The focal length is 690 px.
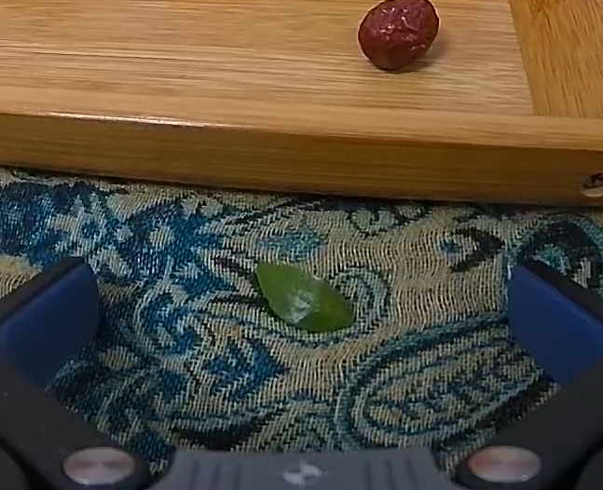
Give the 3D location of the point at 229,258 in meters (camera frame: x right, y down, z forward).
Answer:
(-0.017, 0.003, 0.169)

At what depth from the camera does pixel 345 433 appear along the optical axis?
0.146 meters

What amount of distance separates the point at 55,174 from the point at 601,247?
0.478 ft

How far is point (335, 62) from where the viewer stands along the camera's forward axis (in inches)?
7.88

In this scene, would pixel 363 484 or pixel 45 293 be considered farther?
pixel 45 293

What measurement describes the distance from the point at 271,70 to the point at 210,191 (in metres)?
0.044

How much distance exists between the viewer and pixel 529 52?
0.199 metres

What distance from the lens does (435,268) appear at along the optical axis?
16.5 cm

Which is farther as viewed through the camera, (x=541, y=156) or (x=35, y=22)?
(x=35, y=22)

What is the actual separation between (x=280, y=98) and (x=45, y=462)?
0.146 metres

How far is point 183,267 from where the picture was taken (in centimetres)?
16.8

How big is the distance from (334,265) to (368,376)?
1.15 inches

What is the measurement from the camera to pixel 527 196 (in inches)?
6.61

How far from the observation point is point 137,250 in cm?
17.2

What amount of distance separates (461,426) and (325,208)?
65mm

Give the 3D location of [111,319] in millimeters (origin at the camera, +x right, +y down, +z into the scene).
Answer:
(-45, 19, 162)

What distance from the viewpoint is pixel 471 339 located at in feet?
0.511

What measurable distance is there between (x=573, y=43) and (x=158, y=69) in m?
0.123

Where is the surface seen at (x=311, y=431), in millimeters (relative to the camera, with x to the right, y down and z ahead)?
(2, 41, 147)

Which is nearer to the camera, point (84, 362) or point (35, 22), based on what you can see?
point (84, 362)

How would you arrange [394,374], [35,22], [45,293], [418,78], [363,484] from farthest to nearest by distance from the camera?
[35,22] → [418,78] → [394,374] → [45,293] → [363,484]

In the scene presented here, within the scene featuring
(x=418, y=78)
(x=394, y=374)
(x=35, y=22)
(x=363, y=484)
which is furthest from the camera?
(x=35, y=22)

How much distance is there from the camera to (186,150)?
6.55 inches
